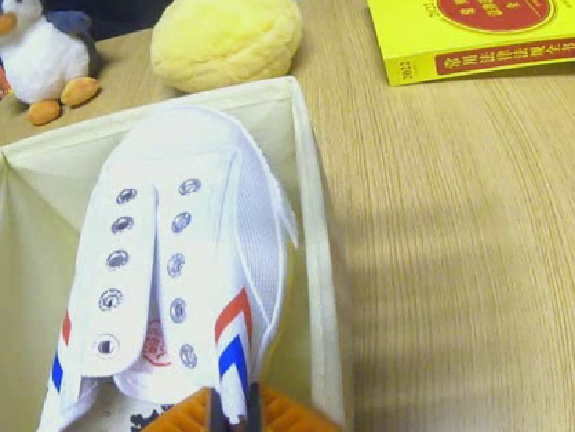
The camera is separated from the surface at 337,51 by 50 cm.
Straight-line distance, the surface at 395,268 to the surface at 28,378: 26 cm.
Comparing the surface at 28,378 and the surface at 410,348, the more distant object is the surface at 410,348.
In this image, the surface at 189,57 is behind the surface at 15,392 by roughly 20 cm.
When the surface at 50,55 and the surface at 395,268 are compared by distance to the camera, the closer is the surface at 395,268.
